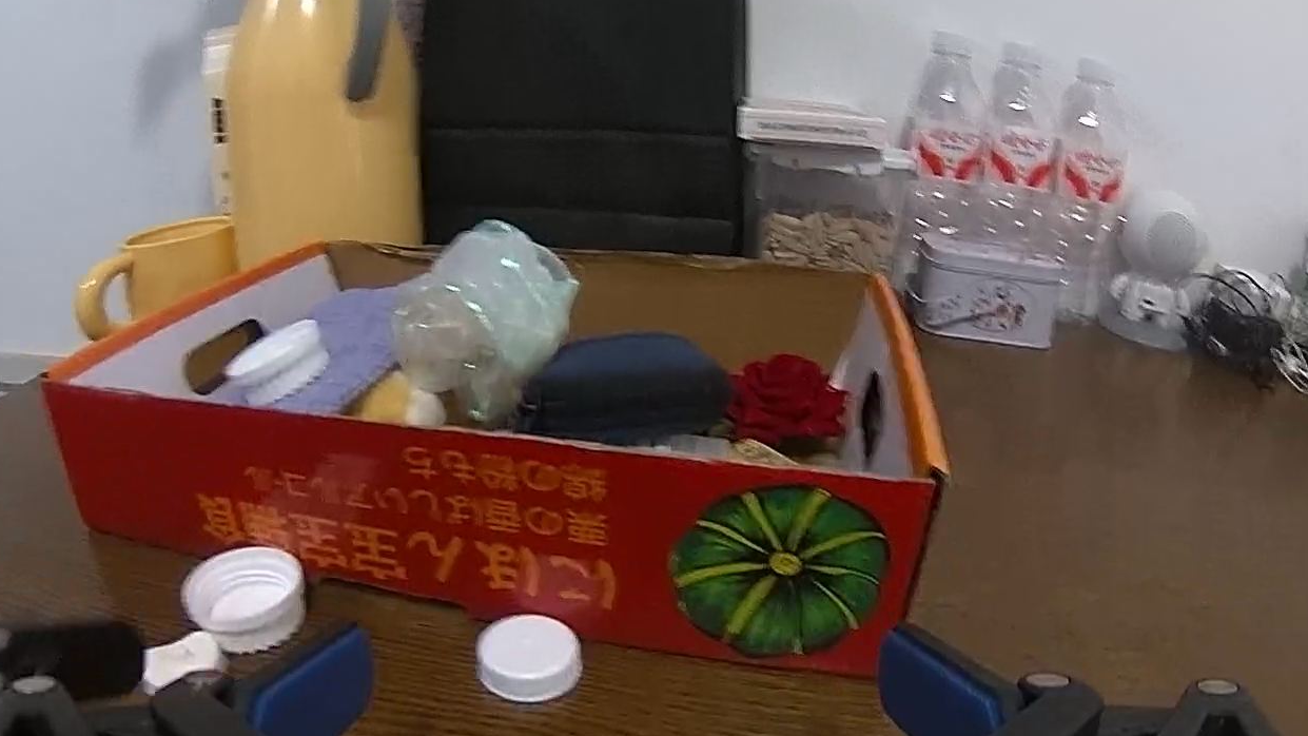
Q1. If a tool must reach the upturned white lid from the side facing the red rose at (786, 402), is that right or left, from the camera's view?
A1. right

Q2. To hold on to the tin at (987, 296) for as long as possible while panning, which way should the camera go, right or left?
A2. right

Q3. Does the upturned white lid fail to be nearer the camera than the red rose at (786, 402)?
A3. no

Q4. Suppose the camera were aimed squarely at the seed jar. Which way, right or left, should it pan to center the white cap at (528, 660)?
A4. left

Q5. Want the upturned white lid farther from the image centre? Push it from which side, right or left?
A5. right

Q6. Suppose a haze effect is added that grows stronger toward the top of the picture; which of the red rose at (786, 402) or the upturned white lid looks hazier?
A6. the red rose

